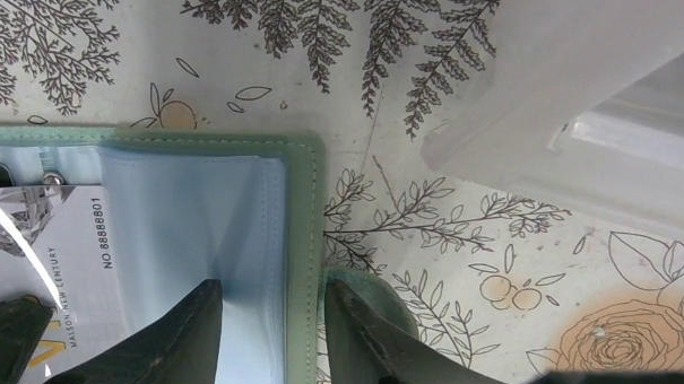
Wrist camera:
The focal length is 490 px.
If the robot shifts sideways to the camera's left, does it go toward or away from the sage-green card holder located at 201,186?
Toward

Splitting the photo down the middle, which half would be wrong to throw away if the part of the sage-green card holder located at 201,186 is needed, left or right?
Left

